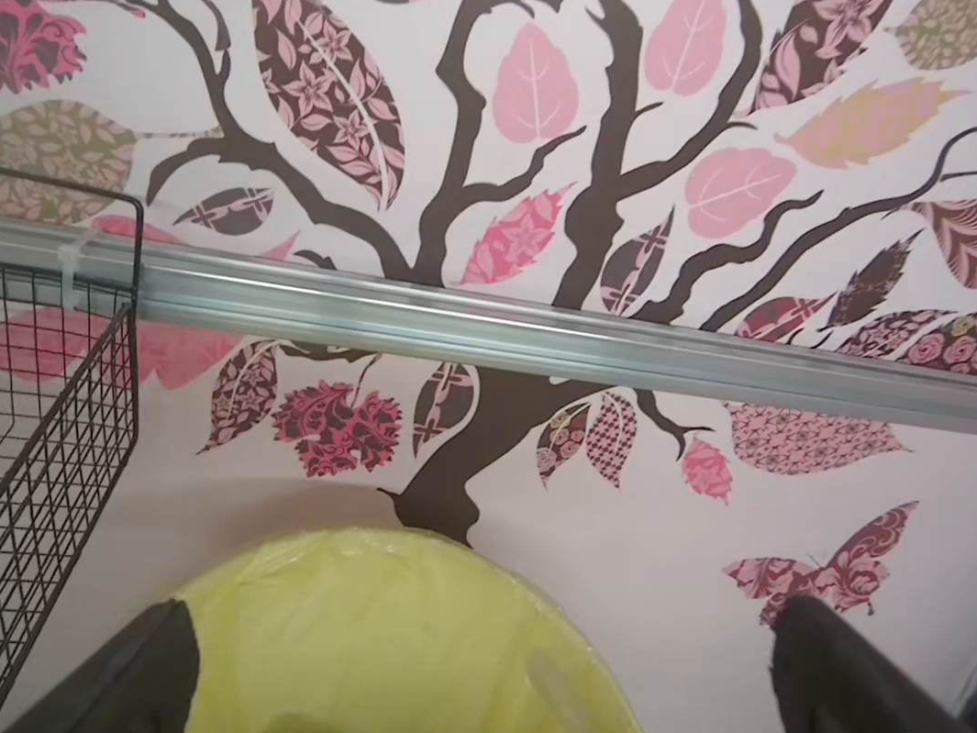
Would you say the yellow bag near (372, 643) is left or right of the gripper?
Left, that's it.

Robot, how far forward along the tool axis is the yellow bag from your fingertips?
Looks like 18.8cm.

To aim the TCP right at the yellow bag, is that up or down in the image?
In the picture, down.

